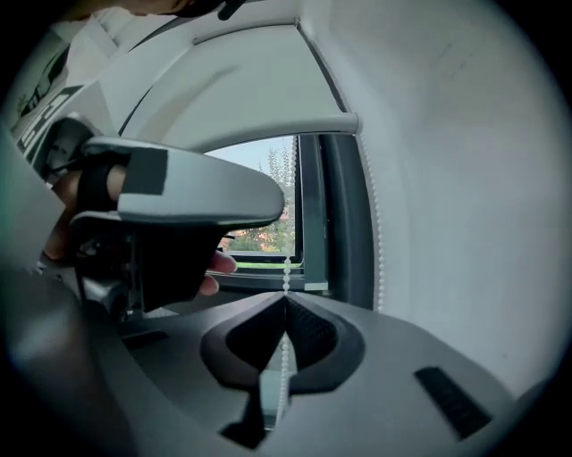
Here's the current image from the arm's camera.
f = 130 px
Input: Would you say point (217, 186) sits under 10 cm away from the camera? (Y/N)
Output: Y
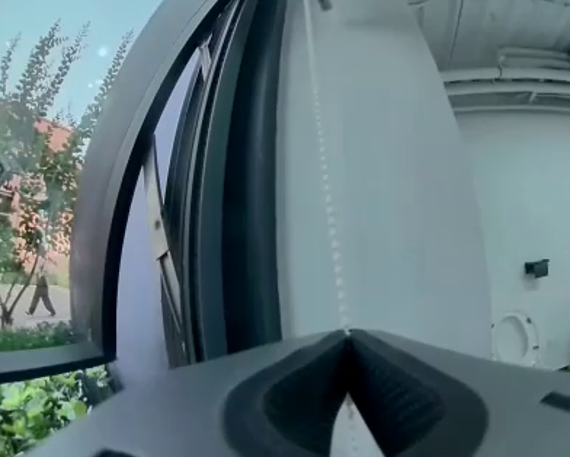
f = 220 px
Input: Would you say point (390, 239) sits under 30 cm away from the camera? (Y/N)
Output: Y
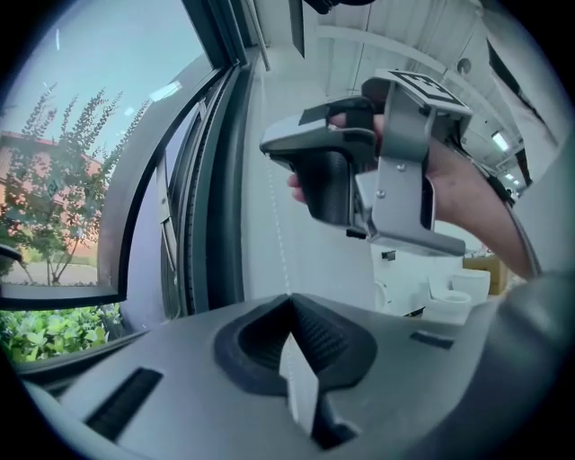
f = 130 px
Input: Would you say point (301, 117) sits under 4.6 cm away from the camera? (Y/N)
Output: N
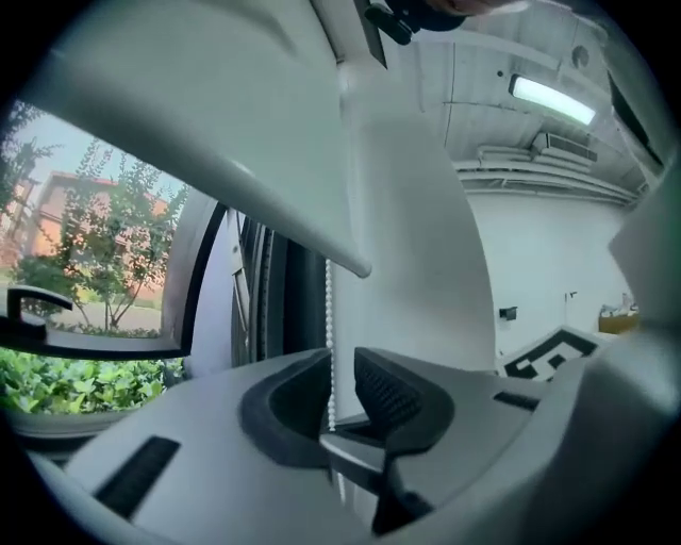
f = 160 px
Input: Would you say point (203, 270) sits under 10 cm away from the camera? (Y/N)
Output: N
